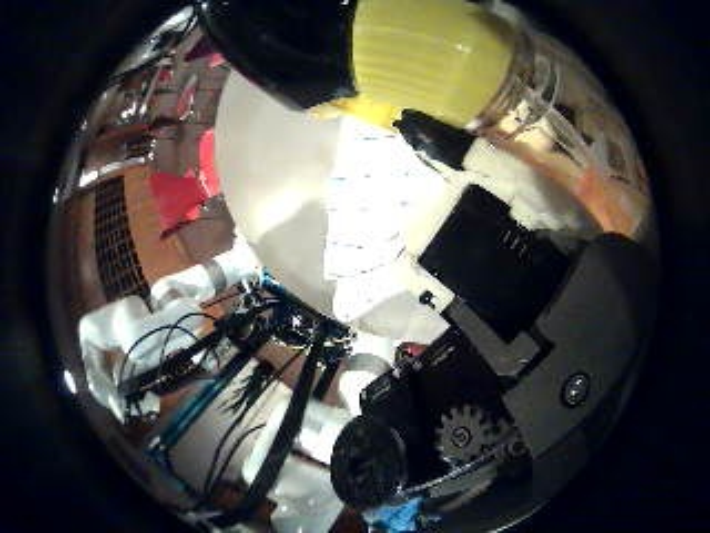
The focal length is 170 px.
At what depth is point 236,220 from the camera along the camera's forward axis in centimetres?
36.4

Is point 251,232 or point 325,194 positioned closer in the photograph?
point 325,194

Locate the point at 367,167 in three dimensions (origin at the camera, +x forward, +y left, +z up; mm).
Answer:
(220, -21, 134)

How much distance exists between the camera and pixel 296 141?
247mm

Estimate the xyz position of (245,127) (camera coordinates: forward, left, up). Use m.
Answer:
(0.263, 0.233, 0.294)

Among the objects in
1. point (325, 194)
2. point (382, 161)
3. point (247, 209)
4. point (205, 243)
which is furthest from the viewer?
point (205, 243)

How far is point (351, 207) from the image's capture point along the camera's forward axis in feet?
0.804

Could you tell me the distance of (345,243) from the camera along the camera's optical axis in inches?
10.39

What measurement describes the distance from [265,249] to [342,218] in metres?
0.218

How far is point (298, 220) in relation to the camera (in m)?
0.305

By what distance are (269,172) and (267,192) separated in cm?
4.0

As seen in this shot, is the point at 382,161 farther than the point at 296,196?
No

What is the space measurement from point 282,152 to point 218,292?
38.9 centimetres

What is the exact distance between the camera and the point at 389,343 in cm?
36.0

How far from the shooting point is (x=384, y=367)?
30.0cm

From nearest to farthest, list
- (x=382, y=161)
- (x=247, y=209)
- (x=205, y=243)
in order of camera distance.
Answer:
(x=382, y=161)
(x=247, y=209)
(x=205, y=243)

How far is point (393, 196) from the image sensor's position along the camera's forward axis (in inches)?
8.64

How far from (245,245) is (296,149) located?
0.353 metres

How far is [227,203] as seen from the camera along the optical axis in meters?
0.353

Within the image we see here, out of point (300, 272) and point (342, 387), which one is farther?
point (300, 272)

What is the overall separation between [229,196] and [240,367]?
0.591m

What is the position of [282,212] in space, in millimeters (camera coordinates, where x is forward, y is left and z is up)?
(310, 136, 99)

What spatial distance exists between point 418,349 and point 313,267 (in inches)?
32.76
